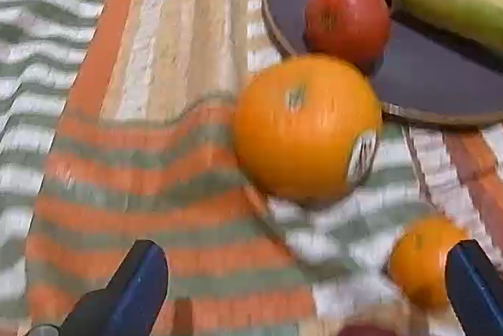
<question>Seen from the wrist camera, is moving the long yellow cylinder fruit located at (471, 9) toward the orange located at (305, 127) a move to the right or to the left?</question>
<answer>left</answer>
<question>Is the orange located at (305, 127) more than 100 mm wide from edge to edge?</question>
<answer>no</answer>
<question>To move the orange located at (305, 127) onto the spot where the red tomato located at (345, 15) is, which way and how far in camera left/right, up/down and forward/back? (in millimeters)</question>
<answer>20 mm to the right, 57 mm up, 50 mm forward</answer>
